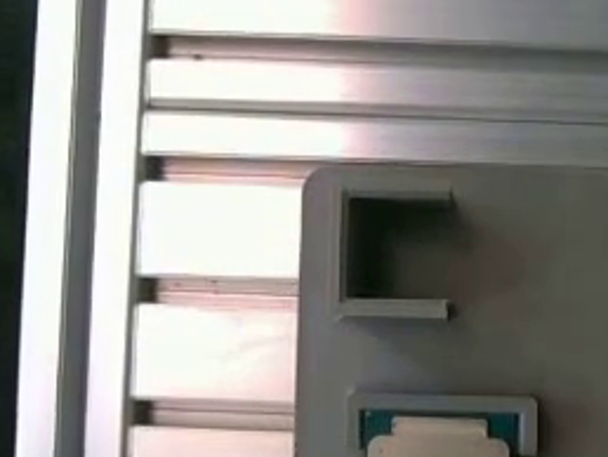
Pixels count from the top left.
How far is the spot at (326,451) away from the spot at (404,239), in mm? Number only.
72
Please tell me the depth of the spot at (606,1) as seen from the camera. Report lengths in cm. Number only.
30.0
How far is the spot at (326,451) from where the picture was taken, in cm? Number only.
29.6
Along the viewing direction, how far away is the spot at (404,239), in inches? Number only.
11.7
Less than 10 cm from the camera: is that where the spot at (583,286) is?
No
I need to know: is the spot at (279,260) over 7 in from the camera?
Yes
